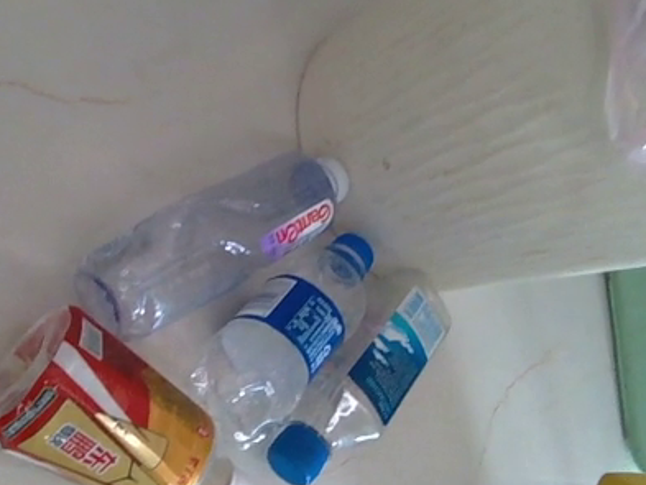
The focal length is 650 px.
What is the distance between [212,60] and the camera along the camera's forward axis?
41.7 cm

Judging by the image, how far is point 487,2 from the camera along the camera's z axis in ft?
1.07

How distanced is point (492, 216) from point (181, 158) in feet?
0.60

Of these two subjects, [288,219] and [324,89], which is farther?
[324,89]

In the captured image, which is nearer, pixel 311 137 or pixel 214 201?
pixel 214 201

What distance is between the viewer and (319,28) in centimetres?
49.3

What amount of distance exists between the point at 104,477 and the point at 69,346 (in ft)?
0.20

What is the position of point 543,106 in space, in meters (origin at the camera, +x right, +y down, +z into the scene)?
(0.101, -0.063, 0.309)

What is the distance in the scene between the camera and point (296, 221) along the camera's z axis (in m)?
0.36

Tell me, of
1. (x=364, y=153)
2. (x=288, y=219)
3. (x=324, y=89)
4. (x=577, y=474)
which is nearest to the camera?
(x=288, y=219)

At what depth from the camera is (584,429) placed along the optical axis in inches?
24.11

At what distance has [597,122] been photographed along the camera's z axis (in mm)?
294

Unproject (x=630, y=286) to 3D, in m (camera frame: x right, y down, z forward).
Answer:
(0.312, 0.046, 0.680)

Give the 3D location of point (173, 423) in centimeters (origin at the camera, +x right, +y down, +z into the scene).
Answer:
(-6.7, 8.0, 28.0)

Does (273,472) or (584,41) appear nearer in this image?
(584,41)

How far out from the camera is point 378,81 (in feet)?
1.27

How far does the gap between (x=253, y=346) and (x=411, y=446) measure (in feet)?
0.62

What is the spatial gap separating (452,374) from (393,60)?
249mm

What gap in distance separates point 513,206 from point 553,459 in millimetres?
314

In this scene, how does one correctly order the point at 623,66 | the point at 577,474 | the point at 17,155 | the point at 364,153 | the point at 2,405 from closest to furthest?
the point at 2,405 → the point at 623,66 → the point at 17,155 → the point at 364,153 → the point at 577,474

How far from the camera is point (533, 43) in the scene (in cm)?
30.7

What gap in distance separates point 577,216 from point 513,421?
0.861ft

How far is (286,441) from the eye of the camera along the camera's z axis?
0.35 m
